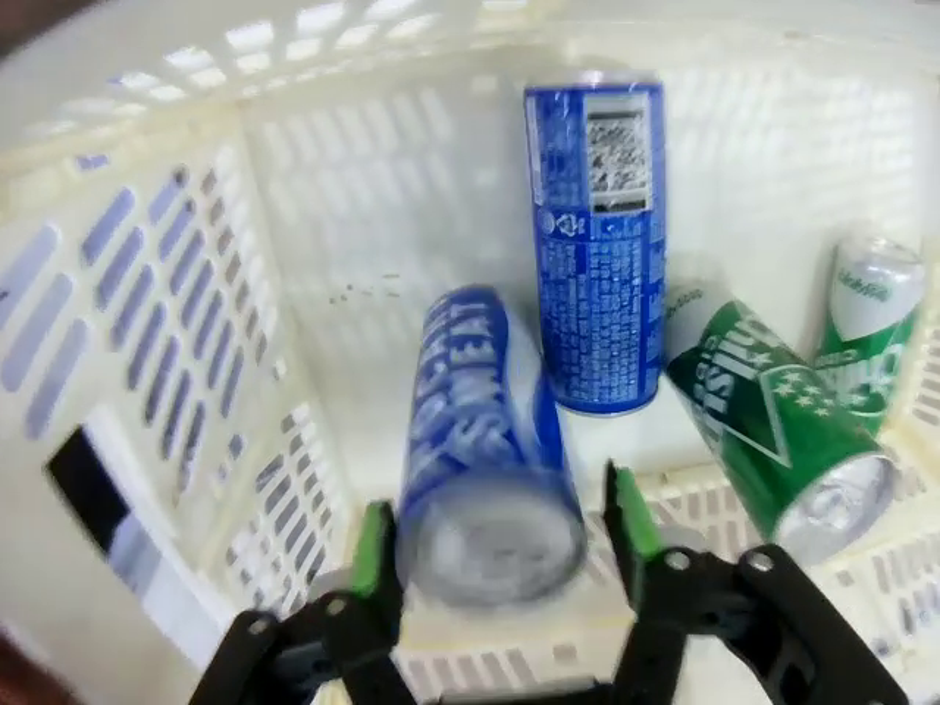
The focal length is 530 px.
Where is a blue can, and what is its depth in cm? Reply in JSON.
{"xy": [595, 135], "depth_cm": 15.7}
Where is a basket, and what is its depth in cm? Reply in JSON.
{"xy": [250, 187], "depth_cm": 20.1}
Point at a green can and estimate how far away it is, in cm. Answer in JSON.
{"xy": [879, 278], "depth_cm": 19.8}
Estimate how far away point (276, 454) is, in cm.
21.1
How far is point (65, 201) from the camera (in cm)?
9.4
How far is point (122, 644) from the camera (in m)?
0.093
